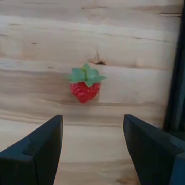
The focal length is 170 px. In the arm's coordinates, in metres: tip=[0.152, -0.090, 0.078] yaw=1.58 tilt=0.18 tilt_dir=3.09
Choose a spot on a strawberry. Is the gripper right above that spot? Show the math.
Strawberry: pixel (86, 88)
Where the gripper would land: (87, 98)
Error right in the picture: about -0.002 m
Error up in the picture: about 0.012 m
Picture right, in the arm's axes = (cos(yaw), sin(yaw)) = (cos(1.58), sin(1.58)) = (-0.009, 1.000)
Picture up, in the arm's axes = (-sin(yaw), cos(yaw)) = (-1.000, -0.009)
Move = error right * picture right + error up * picture up = -0.002 * (-0.009, 1.000) + 0.012 * (-1.000, -0.009) = (-0.012, -0.002) m
Target = tip + move = (0.152, -0.090) + (-0.012, -0.002) = (0.140, -0.092) m
Length of the move = sqrt((-0.012)^2 + (-0.002)^2) = 0.012 m
Lined up (within 0.02 m)? 0.012 < 0.02, so yes
